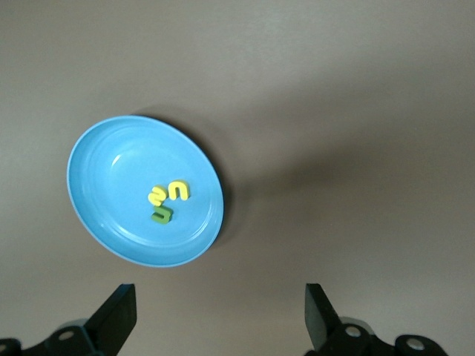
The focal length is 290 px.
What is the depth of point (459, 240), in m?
0.322
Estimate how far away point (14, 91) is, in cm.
34.4
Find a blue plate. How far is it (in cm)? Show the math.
Position in the image: (128, 155)
Endpoints: (86, 131), (205, 251)
Size in pixels = √((205 - 86)² + (251 - 131)²) = 169 px
Actual size ≈ 19.6 cm
Depth = focal length × actual size / size in pixels = 290 × 19.6 / 169 = 33.6 cm
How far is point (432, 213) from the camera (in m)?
0.316
